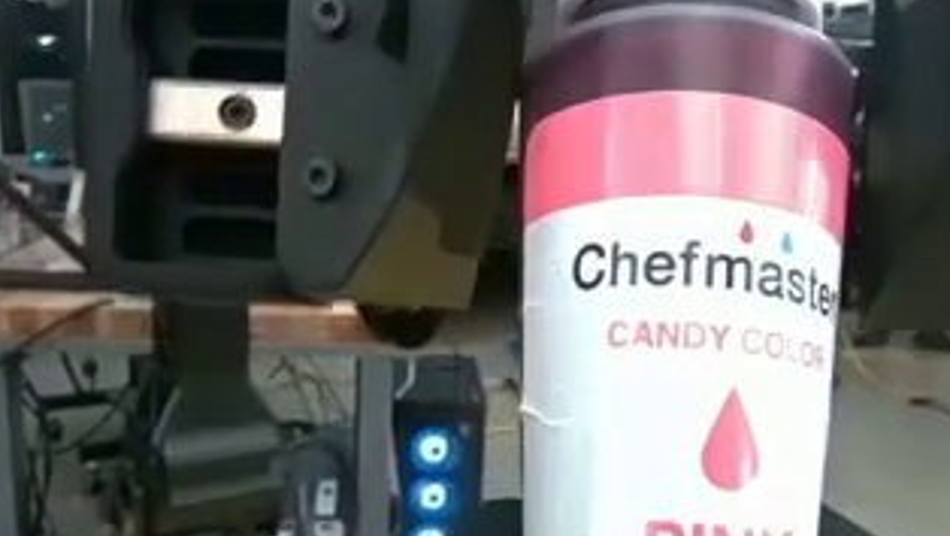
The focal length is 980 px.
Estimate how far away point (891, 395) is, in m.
4.457
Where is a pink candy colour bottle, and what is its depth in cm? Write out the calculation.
Location: (703, 361)
Edge pixels: (524, 385), (830, 391)
Apparent size = sqrt((830 - 524)^2 + (391 - 385)^2) = 306 px
Physical size: about 2.7 cm
Depth = focal length * physical size / apparent size = 980 * 2.7 / 306 = 8.6 cm
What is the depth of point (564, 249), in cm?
8.6
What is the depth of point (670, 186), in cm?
8.2
